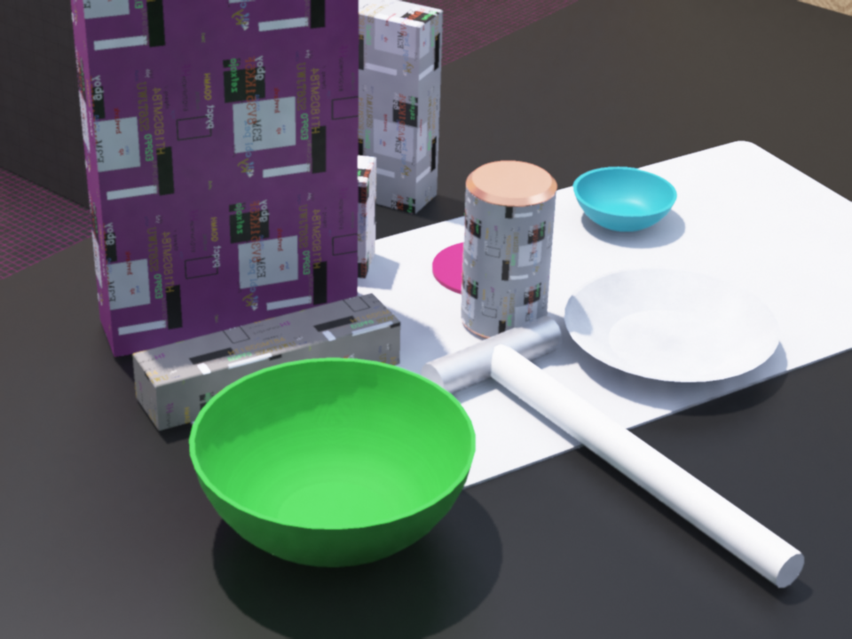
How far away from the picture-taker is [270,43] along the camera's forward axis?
1.140m

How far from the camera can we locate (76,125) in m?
2.891

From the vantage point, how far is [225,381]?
115.8 centimetres

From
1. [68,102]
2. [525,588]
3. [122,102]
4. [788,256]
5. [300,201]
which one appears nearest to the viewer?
[525,588]

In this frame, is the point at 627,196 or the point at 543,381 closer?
the point at 543,381

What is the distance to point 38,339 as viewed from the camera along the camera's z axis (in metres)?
1.249

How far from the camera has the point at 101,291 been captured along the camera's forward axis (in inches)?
48.53

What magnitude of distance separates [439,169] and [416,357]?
0.306 m

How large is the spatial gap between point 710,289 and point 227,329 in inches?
14.85

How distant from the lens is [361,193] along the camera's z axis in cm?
129.0

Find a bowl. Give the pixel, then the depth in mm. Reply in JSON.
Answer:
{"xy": [624, 197], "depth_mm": 1442}

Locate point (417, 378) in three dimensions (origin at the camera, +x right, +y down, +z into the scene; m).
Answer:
(-0.006, 0.039, 1.097)

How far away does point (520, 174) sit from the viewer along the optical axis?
122.4 cm

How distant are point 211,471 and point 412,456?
13.4 centimetres

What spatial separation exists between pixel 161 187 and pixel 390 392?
22.0 centimetres

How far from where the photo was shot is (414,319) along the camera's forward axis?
1.282 m

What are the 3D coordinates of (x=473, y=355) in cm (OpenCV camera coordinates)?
(3.4, 2.6, 119.5)

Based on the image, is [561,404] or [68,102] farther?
[68,102]
